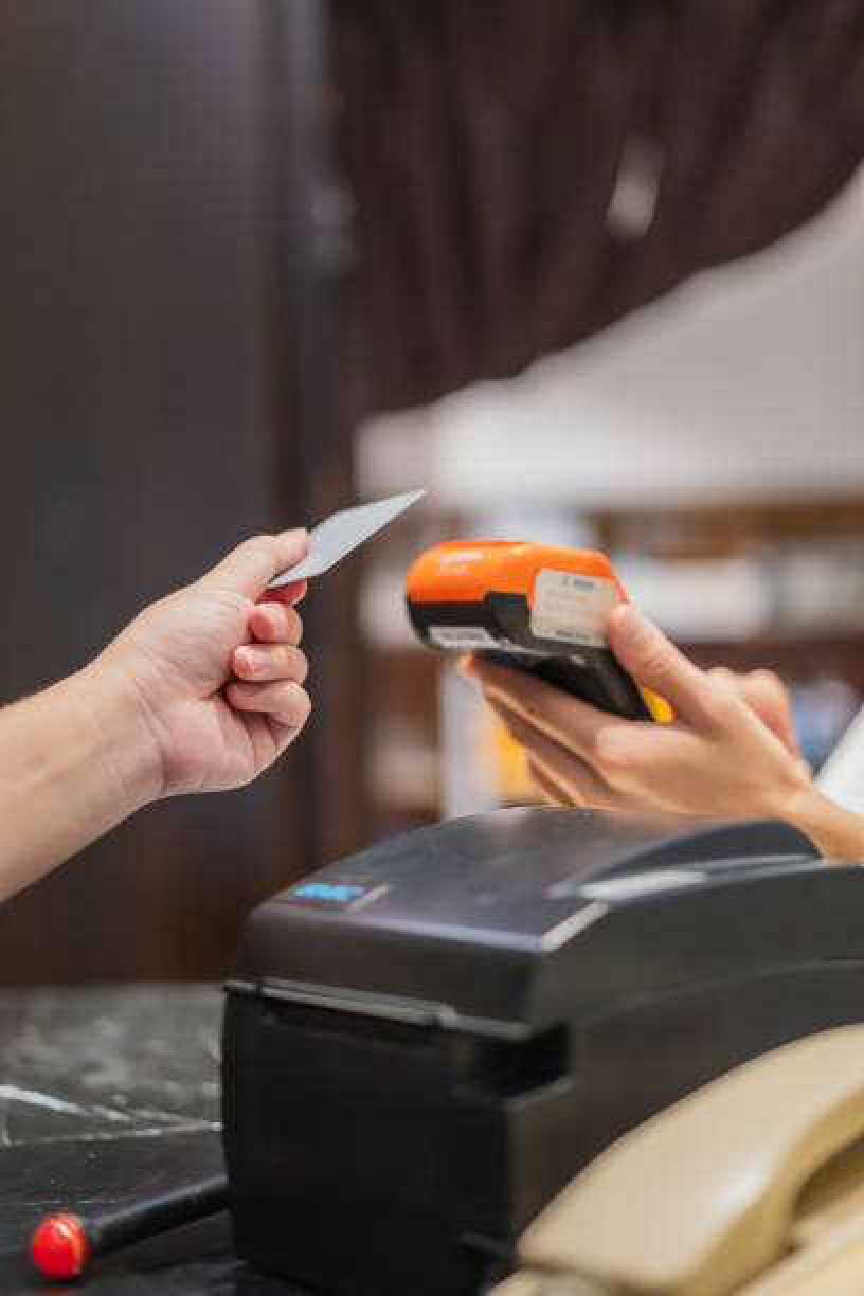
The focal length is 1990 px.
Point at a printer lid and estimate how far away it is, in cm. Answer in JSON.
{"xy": [486, 905], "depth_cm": 65.7}
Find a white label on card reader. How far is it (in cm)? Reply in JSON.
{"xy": [572, 608], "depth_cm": 86.5}
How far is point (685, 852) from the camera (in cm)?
68.2
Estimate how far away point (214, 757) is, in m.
0.863
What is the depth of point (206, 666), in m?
0.850
